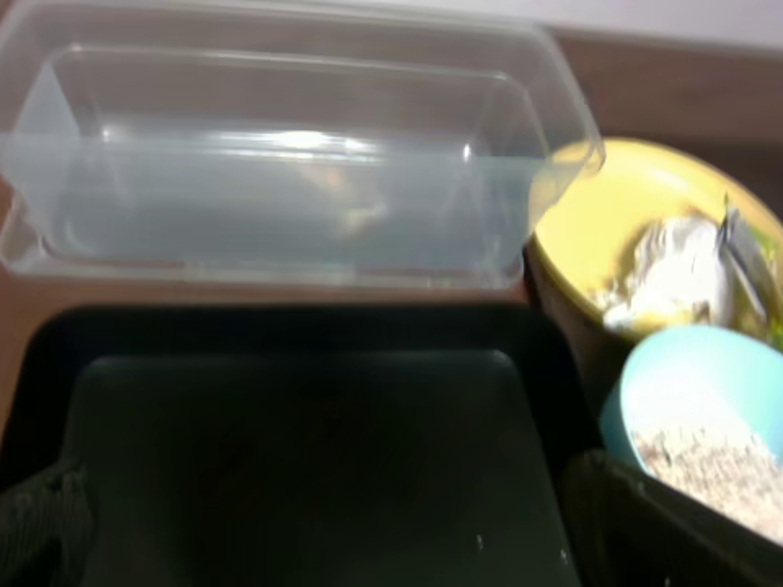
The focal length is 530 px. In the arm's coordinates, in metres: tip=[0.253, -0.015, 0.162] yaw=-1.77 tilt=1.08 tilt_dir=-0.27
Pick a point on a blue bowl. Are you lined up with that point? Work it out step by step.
Blue bowl: pixel (705, 375)
Spot straight below the gripper: below the picture
Offset right in the picture ≈ 0.224 m
Offset up in the picture ≈ 0.102 m
Picture right, in the arm's axes = (cos(yaw), sin(yaw)) = (cos(-1.77), sin(-1.77)) = (-0.198, -0.980)
Picture up, in the arm's axes = (-sin(yaw), cos(yaw)) = (0.980, -0.198)
Move = offset right × picture right + offset up × picture up = 0.224 × (-0.198, -0.980) + 0.102 × (0.980, -0.198) = (0.056, -0.240) m
Goal = tip + move = (0.253, -0.015) + (0.056, -0.240) = (0.309, -0.255) m
Distance to move = √(0.056² + (-0.240)²) = 0.246 m
Lined up (within 0.02 m)? 0.246 ≥ 0.02, so no
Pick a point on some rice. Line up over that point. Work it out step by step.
Rice: pixel (712, 462)
Spot straight below the gripper: below the picture
Offset right in the picture ≈ 0.219 m
Offset up in the picture ≈ 0.059 m
Picture right, in the arm's axes = (cos(yaw), sin(yaw)) = (cos(-1.77), sin(-1.77)) = (-0.198, -0.980)
Picture up, in the arm's axes = (-sin(yaw), cos(yaw)) = (0.980, -0.198)
Move = offset right × picture right + offset up × picture up = 0.219 × (-0.198, -0.980) + 0.059 × (0.980, -0.198) = (0.014, -0.226) m
Goal = tip + move = (0.253, -0.015) + (0.014, -0.226) = (0.267, -0.241) m
Distance to move = √(0.014² + (-0.226)²) = 0.226 m
Lined up already (within 0.02 m)? 0.226 ≥ 0.02, so no
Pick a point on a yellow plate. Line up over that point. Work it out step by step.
Yellow plate: pixel (654, 185)
Spot straight below the gripper: below the picture
Offset right in the picture ≈ 0.271 m
Offset up in the picture ≈ 0.275 m
Picture right, in the arm's axes = (cos(yaw), sin(yaw)) = (cos(-1.77), sin(-1.77)) = (-0.198, -0.980)
Picture up, in the arm's axes = (-sin(yaw), cos(yaw)) = (0.980, -0.198)
Move = offset right × picture right + offset up × picture up = 0.271 × (-0.198, -0.980) + 0.275 × (0.980, -0.198) = (0.216, -0.320) m
Goal = tip + move = (0.253, -0.015) + (0.216, -0.320) = (0.469, -0.335) m
Distance to move = √(0.216² + (-0.320)²) = 0.386 m
Lined up already (within 0.02 m)? 0.386 ≥ 0.02, so no
